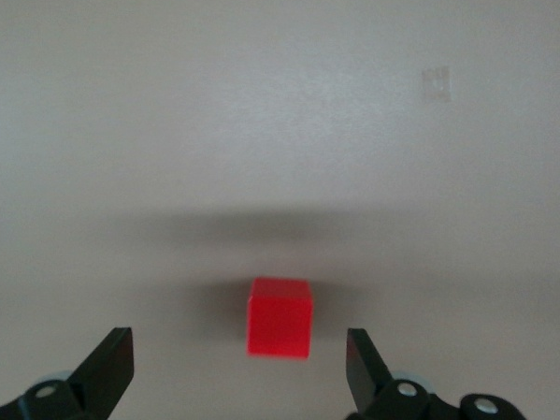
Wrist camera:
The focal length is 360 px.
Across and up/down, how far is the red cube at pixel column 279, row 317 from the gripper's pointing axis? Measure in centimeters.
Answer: You'd move 2.2 cm right and 3.7 cm down.
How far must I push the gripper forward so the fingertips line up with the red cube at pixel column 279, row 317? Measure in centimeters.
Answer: Around 10.8 cm forward.
